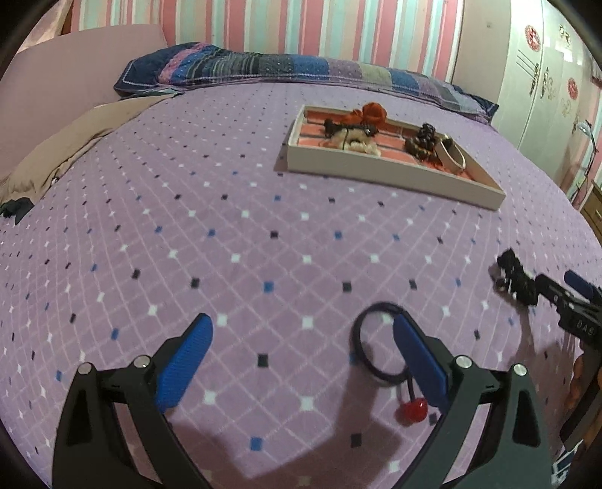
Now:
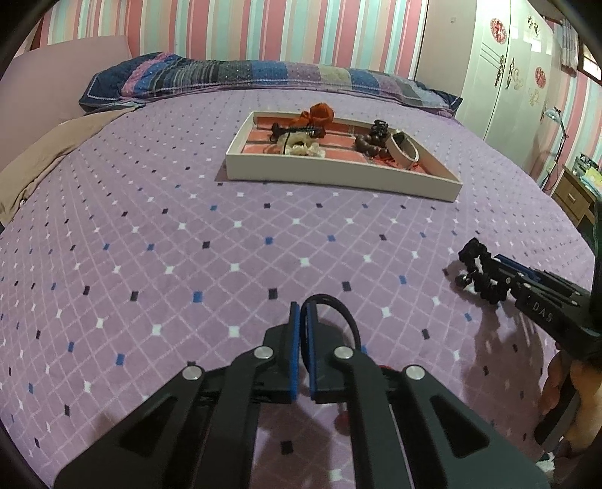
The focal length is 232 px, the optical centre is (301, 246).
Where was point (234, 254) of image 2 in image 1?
[305, 246]
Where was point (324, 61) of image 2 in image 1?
[363, 59]
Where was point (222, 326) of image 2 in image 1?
[296, 317]
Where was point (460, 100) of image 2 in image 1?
[496, 107]
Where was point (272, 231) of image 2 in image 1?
[341, 226]
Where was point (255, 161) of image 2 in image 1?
[317, 155]
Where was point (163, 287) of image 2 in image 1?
[229, 276]
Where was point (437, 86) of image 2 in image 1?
[474, 91]
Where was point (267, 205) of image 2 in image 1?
[332, 200]
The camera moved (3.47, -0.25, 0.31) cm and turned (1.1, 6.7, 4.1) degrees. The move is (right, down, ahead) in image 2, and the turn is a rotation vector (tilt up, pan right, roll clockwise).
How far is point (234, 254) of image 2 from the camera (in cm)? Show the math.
Match in image 1: (305, 246)
Lens distortion: small
Corrected for the turn = (305, 246) rotated by (-1.1, -6.7, -4.1) degrees = (278, 251)
Shift in x = 278 - 234 = 44 px
Pixels from centre = 278 - 301 = -23 px
Depth = (focal length × move right - pixels from centre × move ahead) / shift = (232 × 3.47 - (-23) × 0.31) / 44 = (805.04 - (-7.13)) / 44 = 812.17 / 44 = 18.5 cm
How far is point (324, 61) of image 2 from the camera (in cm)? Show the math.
Match in image 1: (363, 59)
Lens distortion: too large to triangulate
Depth by eye ≈ 130.8 cm
